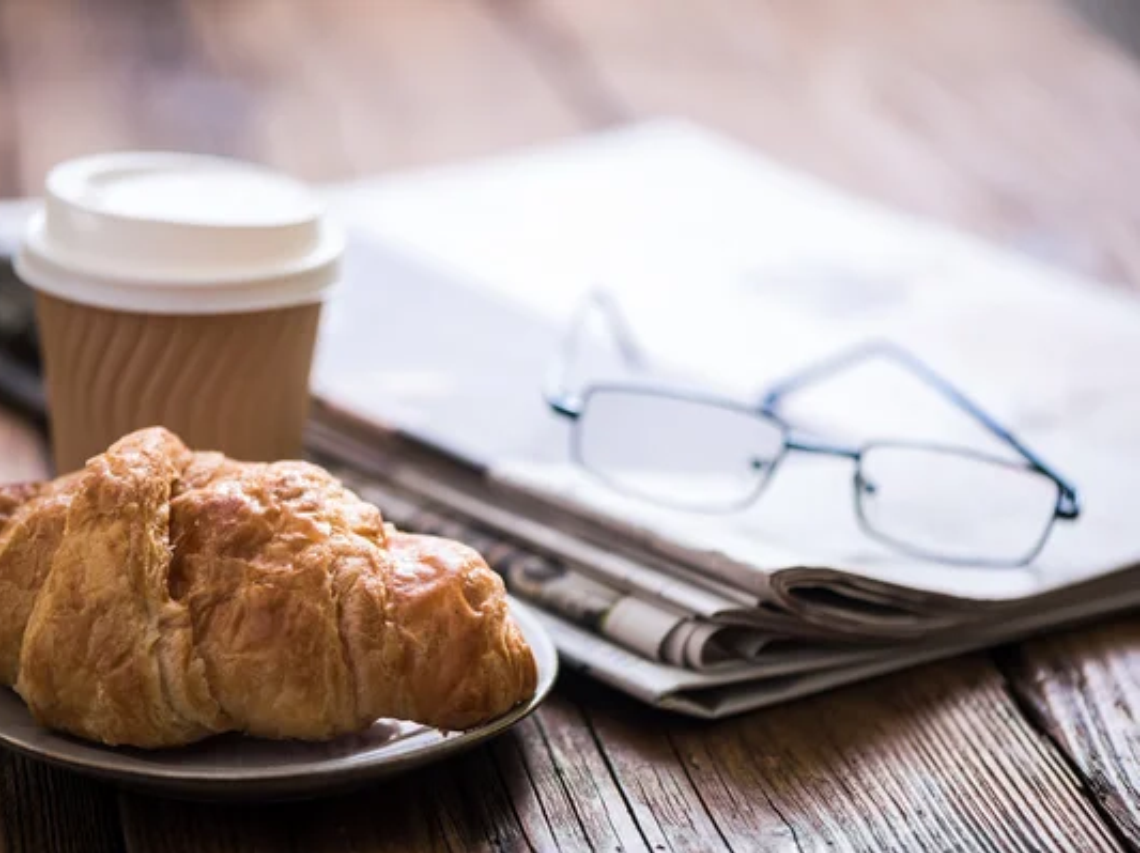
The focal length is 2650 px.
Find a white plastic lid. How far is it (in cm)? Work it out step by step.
Location: (176, 238)
Opposite edges: (26, 229), (339, 242)
Apparent size = √((339 − 26)² + (242 − 229)²) = 313 px
True size ≈ 8.3 cm
Distance from the camera = focal length × true size / apparent size = 2650 × 8.3 / 313 = 70.3 cm
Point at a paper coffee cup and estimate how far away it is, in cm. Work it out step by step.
Location: (176, 302)
Opposite edges: (60, 165), (300, 452)
Apparent size = √((300 − 60)² + (452 − 165)²) = 374 px
True size ≈ 10.1 cm
Distance from the camera = focal length × true size / apparent size = 2650 × 10.1 / 374 = 71.6 cm
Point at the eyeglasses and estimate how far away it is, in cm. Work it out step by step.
Location: (760, 441)
Opposite edges: (546, 394), (1072, 518)
Apparent size = √((1072 − 546)² + (518 − 394)²) = 540 px
True size ≈ 15.8 cm
Distance from the camera = focal length × true size / apparent size = 2650 × 15.8 / 540 = 77.5 cm
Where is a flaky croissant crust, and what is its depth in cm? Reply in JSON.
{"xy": [214, 603], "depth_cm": 59.0}
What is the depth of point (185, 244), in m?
0.70
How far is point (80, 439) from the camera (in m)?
0.73
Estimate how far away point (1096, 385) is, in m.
0.87
